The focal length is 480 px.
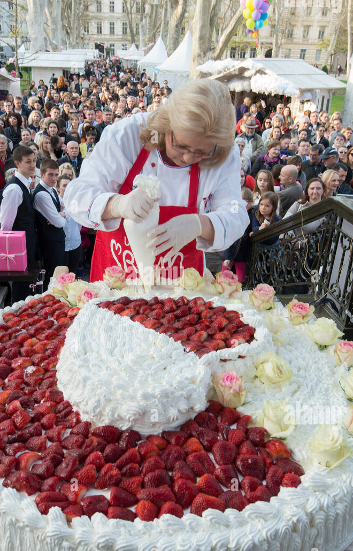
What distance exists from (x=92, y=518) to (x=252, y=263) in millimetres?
4256

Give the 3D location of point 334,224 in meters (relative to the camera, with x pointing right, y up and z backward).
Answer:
(1.24, 0.40, -3.90)

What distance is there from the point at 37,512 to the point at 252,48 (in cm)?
5710

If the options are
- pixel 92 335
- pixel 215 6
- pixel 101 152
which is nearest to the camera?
pixel 92 335

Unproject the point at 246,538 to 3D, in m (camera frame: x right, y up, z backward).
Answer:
(0.18, -0.68, -1.22)

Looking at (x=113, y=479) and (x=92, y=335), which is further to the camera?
(x=92, y=335)

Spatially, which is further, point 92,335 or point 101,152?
point 101,152

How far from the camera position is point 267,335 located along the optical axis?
1.99 meters

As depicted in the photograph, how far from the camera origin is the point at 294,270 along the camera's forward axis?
4.73 metres

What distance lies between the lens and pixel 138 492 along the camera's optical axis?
4.33 feet

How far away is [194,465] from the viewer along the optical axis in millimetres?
1417

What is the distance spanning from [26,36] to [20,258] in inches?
1475

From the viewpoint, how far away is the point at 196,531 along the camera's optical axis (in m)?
1.23

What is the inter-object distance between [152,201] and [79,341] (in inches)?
23.7

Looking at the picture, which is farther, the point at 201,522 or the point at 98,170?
the point at 98,170

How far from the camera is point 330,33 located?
49.6m

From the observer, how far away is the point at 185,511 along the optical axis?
51.6 inches

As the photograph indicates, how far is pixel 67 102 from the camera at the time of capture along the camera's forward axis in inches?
467

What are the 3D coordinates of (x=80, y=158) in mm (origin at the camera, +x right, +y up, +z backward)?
(-1473, 1785, -7429)

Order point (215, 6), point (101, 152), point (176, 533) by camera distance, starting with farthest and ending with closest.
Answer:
point (215, 6) > point (101, 152) > point (176, 533)

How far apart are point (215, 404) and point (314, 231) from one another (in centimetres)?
282

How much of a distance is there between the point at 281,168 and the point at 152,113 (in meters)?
4.44

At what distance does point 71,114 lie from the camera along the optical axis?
1026 centimetres
